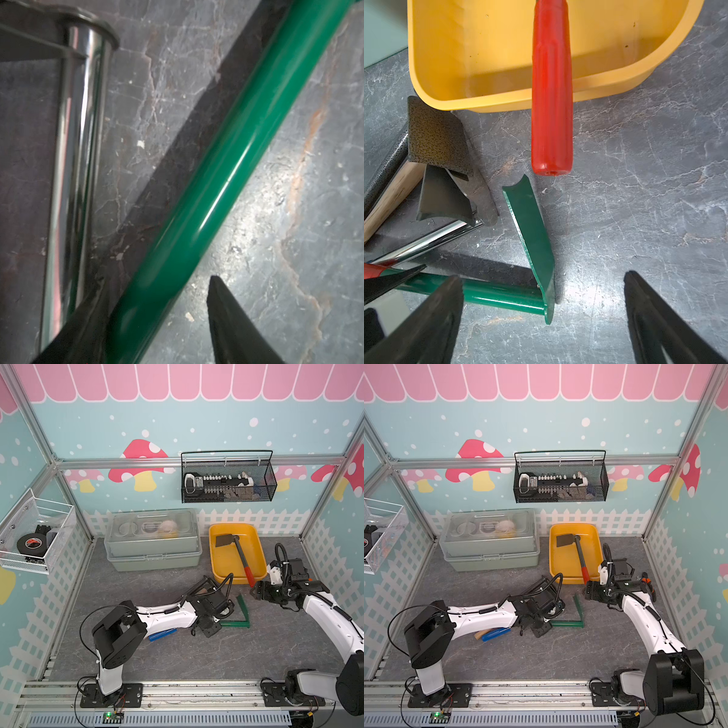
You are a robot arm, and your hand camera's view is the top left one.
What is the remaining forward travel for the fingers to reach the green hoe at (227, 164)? Approximately 0.6 in.
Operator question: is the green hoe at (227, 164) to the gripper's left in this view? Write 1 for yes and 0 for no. 0
